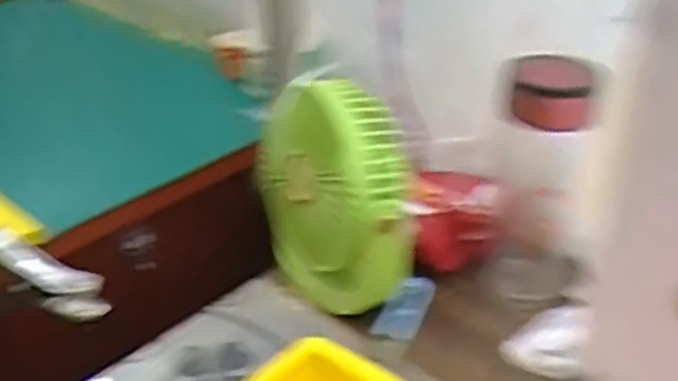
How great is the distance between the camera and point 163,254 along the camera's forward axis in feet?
2.31

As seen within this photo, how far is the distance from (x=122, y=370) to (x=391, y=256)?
22.0cm

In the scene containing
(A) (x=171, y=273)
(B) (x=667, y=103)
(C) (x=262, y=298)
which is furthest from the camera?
(A) (x=171, y=273)

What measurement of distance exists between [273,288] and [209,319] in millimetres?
65

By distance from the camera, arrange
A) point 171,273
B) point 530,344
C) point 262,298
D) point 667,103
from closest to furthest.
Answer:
point 667,103, point 530,344, point 262,298, point 171,273

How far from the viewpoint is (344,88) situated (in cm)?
55.5

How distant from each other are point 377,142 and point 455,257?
0.14 meters

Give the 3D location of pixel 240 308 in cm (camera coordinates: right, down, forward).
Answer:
(-8.2, 9.8, 62.9)

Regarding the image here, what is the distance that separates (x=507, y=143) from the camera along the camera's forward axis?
0.55 metres

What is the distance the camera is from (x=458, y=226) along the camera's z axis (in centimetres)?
61.9

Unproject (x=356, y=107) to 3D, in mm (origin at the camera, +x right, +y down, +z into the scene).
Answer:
(13, -59, 537)

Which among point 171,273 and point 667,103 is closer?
point 667,103

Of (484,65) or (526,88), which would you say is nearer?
(526,88)

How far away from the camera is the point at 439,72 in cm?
63.7

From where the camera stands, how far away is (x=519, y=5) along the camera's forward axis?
0.65 meters

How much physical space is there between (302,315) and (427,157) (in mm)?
218

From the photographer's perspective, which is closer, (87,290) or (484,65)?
(87,290)

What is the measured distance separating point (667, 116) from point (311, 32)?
1.765ft

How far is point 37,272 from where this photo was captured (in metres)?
0.51

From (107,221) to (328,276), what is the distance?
0.19 m

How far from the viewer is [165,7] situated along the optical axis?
1243 mm

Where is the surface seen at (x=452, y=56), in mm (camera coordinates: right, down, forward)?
(95, -112, 637)

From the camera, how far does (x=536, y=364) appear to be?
0.47 meters
